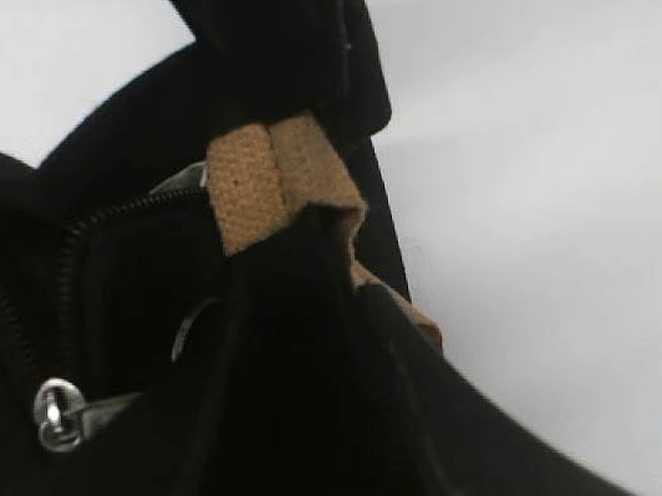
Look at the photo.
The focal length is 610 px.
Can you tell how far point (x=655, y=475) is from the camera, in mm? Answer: 327 millimeters
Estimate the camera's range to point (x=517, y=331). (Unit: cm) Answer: 33.5 centimeters
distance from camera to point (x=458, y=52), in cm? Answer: 36.1 centimeters
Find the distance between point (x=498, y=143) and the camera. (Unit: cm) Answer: 35.2 centimeters
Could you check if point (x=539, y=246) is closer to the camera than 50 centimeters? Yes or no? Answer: Yes
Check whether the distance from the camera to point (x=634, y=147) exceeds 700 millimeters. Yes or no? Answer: No
